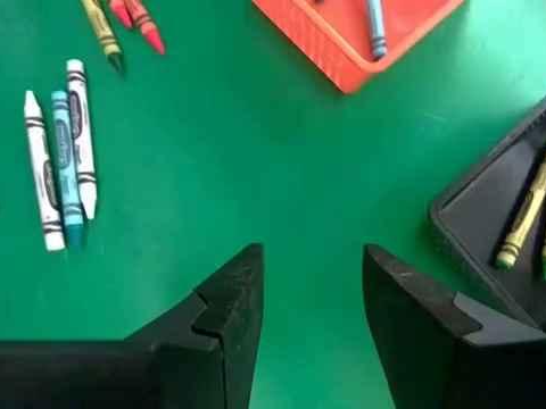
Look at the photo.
- Need depth of the surface at (328, 373) from the camera.
- 19.5 centimetres
- What's the z-distance of the surface at (123, 218) from the camera?
- 20.6 centimetres
- How far off is the surface at (375, 303) from whoever took this picture?
- 9.3 centimetres
- Determine whether the surface at (34, 192) is positioned at a distance of less than 30 centimetres from the camera. Reply YES or NO.
- YES
- Please tell me the depth of the surface at (464, 227) as seen from the camera.
- 20.7 centimetres
